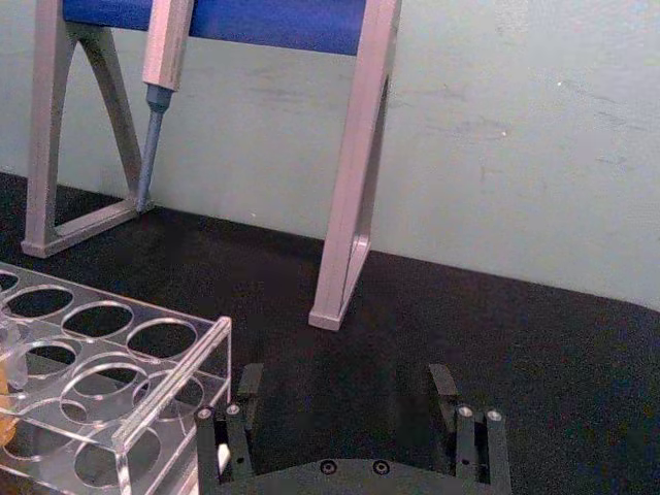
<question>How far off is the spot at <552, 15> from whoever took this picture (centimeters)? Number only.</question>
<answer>36.1</answer>
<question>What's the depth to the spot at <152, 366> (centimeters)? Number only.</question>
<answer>17.2</answer>
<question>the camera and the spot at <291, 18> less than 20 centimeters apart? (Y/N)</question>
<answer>N.</answer>
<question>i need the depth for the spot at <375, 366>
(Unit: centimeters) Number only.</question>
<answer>29.5</answer>
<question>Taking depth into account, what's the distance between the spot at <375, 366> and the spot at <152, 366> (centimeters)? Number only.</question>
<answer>16.9</answer>
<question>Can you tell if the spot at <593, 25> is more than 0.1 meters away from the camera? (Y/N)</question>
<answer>Y.</answer>
